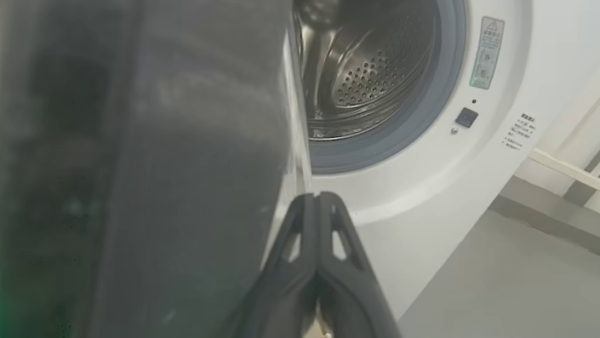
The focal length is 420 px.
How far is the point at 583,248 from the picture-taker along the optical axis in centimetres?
144.1

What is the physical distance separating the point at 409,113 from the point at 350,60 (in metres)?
0.099

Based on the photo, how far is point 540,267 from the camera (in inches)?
47.93

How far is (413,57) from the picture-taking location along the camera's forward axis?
478 millimetres

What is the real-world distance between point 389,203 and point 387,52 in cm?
19.7

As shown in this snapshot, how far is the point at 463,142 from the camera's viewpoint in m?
0.504

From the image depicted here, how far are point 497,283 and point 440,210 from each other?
65.2 cm

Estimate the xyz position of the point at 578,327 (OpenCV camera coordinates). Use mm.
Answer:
(702, 403, 1044)

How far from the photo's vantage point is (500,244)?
123.5 cm

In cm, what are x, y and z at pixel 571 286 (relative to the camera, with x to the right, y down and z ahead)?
(78.9, 34.5, 119.9)

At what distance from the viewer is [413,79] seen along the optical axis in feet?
1.601

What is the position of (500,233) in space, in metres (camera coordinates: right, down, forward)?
(0.618, 0.204, 1.286)

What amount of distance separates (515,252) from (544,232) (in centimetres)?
28.0

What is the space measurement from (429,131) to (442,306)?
54.4cm

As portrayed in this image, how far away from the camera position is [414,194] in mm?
542

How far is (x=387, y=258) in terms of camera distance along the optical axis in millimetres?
591

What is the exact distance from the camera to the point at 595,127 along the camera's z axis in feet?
4.449
